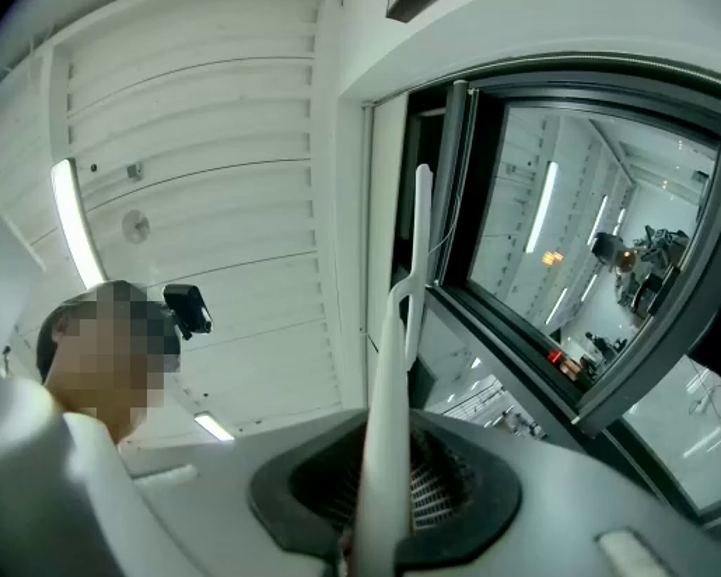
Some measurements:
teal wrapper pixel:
Not in view
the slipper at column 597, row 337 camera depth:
No slipper in this image
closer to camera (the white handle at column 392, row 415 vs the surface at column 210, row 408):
The white handle at column 392, row 415
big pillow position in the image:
Big pillow not visible
